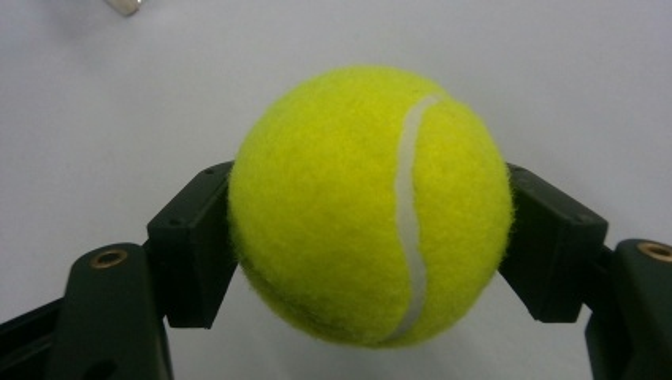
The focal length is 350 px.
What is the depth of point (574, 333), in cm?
15.1
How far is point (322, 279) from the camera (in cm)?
6.5
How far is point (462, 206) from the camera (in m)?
0.07
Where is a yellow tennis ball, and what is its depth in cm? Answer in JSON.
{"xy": [370, 193], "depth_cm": 6.2}
